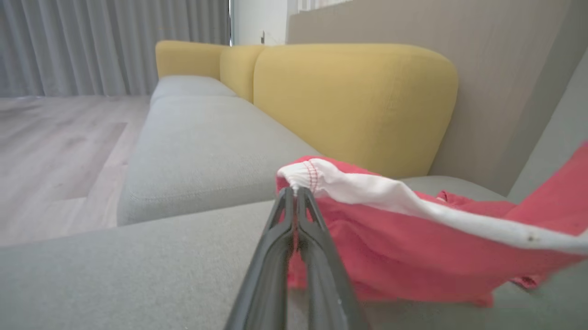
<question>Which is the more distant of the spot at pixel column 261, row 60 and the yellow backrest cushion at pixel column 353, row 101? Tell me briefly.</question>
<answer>the spot at pixel column 261, row 60</answer>
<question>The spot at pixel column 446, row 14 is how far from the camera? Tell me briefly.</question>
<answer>675 mm or so.</answer>
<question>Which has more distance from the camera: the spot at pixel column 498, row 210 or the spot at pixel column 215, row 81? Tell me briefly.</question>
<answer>Looks like the spot at pixel column 215, row 81.</answer>
